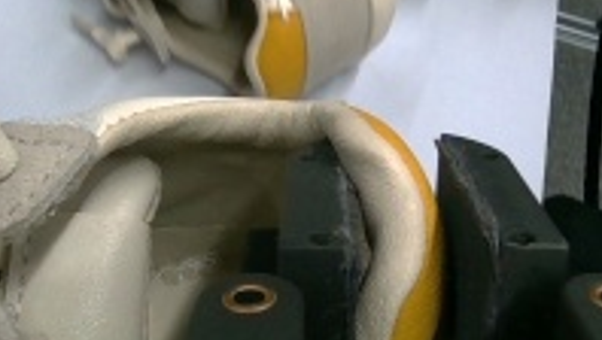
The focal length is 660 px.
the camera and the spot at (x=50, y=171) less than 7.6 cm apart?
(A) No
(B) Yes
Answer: (A)
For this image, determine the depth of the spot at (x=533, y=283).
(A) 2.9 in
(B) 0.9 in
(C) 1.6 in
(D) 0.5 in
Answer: (A)
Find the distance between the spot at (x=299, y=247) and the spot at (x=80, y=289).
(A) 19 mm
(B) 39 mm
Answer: (B)
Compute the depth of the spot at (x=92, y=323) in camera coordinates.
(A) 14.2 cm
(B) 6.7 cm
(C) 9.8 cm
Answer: (C)
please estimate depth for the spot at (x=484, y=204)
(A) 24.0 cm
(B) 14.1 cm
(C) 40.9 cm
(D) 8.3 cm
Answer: (D)
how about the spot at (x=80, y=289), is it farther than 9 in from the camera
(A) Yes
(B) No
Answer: (B)
